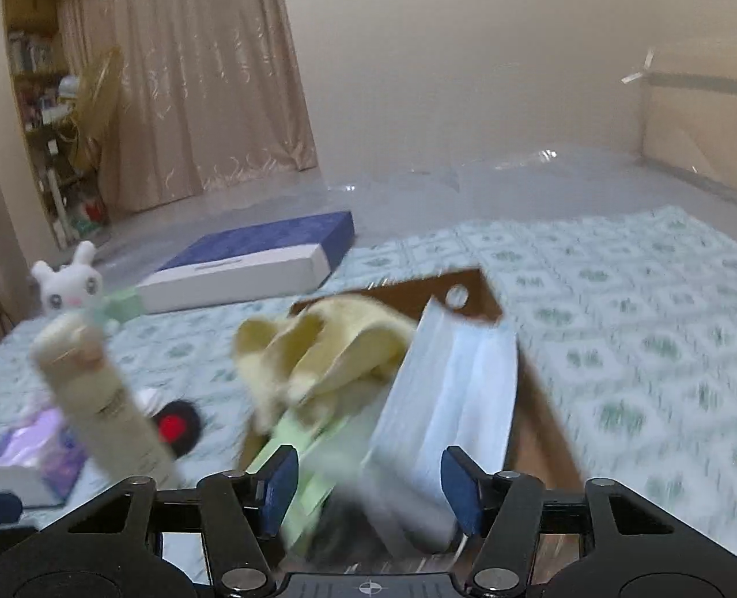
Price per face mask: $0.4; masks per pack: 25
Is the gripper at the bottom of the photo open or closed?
Open
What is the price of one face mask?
One face mask costs $0.4.
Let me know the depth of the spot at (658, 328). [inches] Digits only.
16.1
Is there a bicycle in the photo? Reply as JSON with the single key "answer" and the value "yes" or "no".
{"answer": "no"}
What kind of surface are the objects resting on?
A pale blue patterned cloth surface
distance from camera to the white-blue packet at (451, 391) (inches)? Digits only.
11.5
